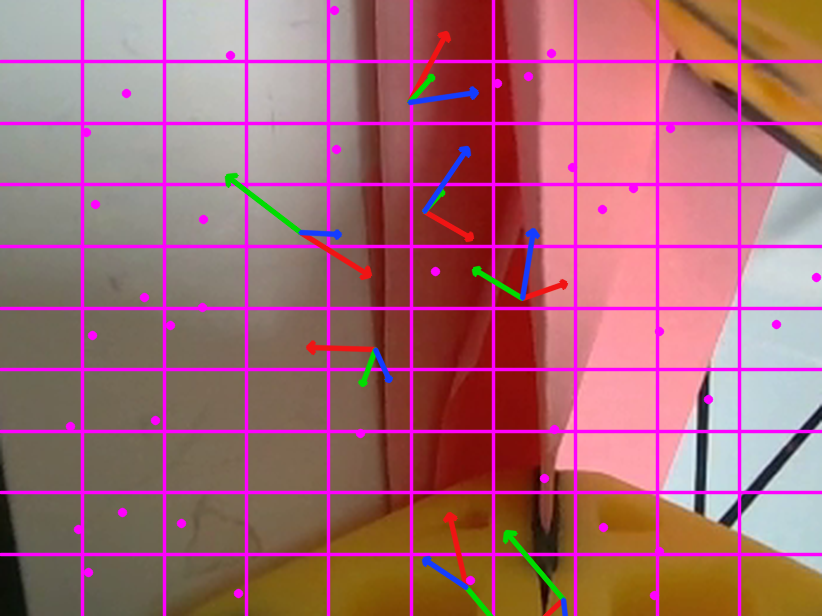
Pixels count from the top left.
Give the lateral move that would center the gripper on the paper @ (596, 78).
Right 0.005 m
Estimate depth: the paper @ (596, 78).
~0.088 m
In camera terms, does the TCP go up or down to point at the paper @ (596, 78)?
Up
